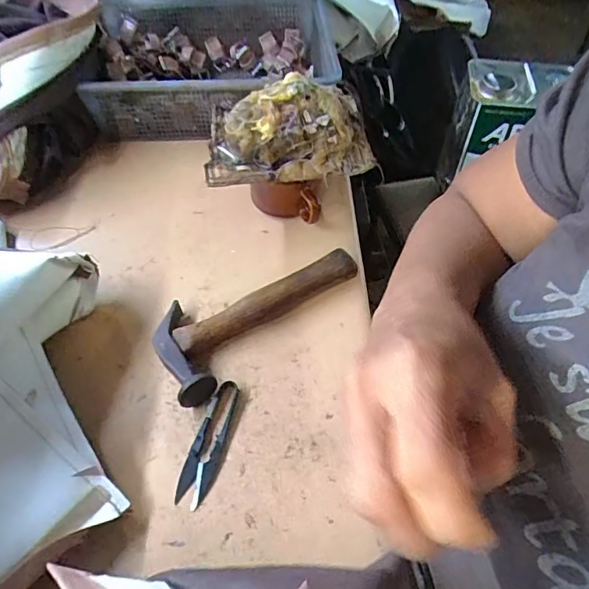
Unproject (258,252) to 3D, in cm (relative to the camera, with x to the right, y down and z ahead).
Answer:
(-3.8, -4.3, 49.7)

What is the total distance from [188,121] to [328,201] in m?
0.199

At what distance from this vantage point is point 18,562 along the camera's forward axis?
0.977ft

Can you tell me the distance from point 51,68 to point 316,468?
462 mm

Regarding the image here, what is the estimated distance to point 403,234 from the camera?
2.822 feet

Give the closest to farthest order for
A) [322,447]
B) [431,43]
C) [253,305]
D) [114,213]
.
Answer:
[322,447] → [253,305] → [114,213] → [431,43]

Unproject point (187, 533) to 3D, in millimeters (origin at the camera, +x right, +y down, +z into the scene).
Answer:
(-77, 173, 347)

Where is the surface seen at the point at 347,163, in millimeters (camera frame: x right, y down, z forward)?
(53, -129, 473)

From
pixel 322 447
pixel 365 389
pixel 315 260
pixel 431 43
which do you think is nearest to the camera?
pixel 365 389

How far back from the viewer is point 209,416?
1.283 feet

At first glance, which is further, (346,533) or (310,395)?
(310,395)

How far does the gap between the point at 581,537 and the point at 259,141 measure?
379 mm

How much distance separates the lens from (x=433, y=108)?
1.146 meters

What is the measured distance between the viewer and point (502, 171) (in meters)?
0.314

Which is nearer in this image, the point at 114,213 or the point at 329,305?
the point at 329,305

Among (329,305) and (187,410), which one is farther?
(329,305)

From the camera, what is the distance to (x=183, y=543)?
34.3cm

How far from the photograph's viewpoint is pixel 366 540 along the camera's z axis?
34.4 cm

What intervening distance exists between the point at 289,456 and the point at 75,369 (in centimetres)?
19.4

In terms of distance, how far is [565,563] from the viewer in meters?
0.195

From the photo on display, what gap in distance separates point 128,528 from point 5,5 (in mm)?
626

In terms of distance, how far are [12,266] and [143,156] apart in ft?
0.826

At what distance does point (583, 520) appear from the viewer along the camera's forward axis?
194 millimetres
